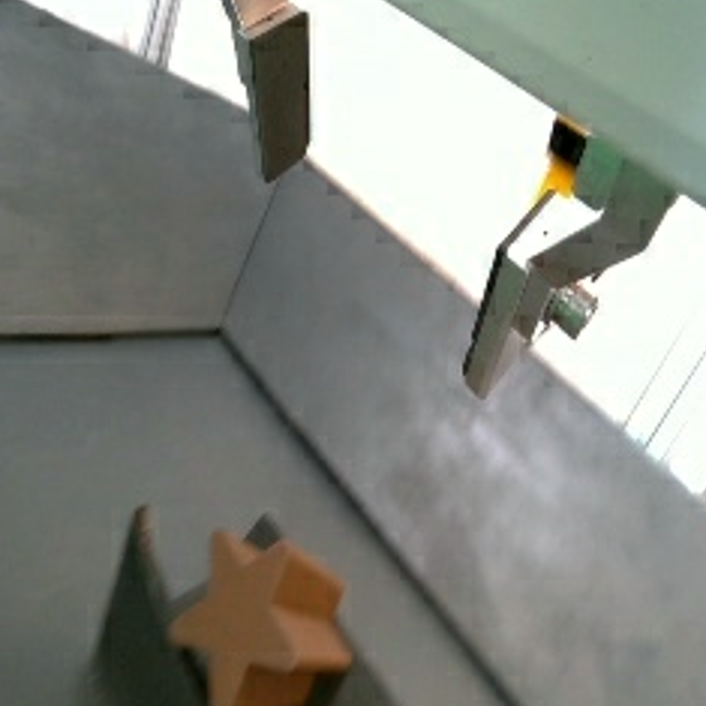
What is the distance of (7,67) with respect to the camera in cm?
35.1

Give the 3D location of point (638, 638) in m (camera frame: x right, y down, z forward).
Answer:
(0.212, 0.159, 0.353)

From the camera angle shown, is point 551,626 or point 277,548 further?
point 551,626

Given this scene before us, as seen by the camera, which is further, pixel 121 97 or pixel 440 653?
pixel 121 97

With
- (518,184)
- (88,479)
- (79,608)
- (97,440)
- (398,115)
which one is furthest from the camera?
(398,115)

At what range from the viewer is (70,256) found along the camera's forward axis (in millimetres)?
380

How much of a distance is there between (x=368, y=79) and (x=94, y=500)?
524 millimetres

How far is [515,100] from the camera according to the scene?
0.534 m

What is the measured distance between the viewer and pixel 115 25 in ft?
2.866

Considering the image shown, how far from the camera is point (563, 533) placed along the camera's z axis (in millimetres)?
388

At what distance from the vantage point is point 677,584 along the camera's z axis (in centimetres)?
36.6

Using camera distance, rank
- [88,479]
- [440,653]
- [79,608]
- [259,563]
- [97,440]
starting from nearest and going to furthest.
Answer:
1. [259,563]
2. [79,608]
3. [88,479]
4. [97,440]
5. [440,653]

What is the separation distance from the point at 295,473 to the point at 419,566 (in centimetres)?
11.9

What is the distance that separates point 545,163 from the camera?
1.696 feet

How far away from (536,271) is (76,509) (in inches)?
11.31

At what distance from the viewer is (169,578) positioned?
0.925 ft

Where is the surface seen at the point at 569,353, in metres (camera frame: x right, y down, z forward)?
(0.240, 0.000, 0.526)

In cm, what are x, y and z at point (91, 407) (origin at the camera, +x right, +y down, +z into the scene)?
(-19.5, 3.0, 34.4)

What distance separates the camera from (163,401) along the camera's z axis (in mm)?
391

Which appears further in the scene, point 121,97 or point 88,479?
point 121,97

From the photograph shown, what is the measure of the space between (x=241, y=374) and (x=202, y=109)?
220mm

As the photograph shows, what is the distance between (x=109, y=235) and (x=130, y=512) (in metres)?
0.202

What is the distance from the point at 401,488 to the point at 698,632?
0.758 ft
